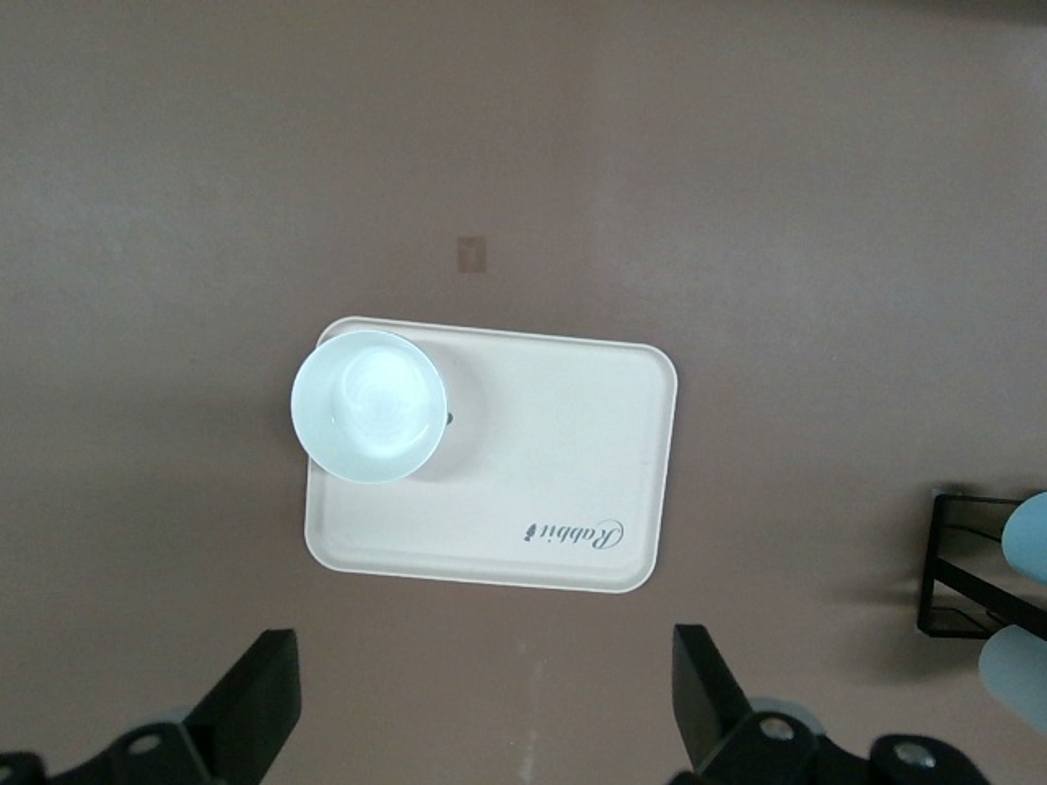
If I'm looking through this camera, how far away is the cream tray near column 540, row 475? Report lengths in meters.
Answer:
0.556
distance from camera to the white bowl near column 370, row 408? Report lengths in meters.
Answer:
0.525
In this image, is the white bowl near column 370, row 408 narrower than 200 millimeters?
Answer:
Yes.
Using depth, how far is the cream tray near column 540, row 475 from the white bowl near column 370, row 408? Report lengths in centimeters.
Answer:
15.6
